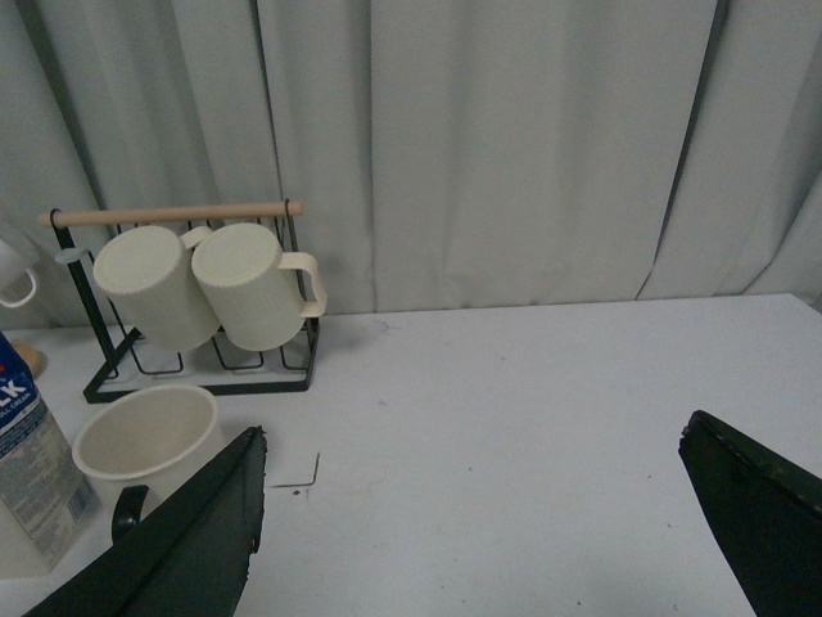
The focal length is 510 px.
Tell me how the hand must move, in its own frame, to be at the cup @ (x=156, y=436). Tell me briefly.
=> About 8.3 in to the left, 8.5 in down and 8.8 in forward.
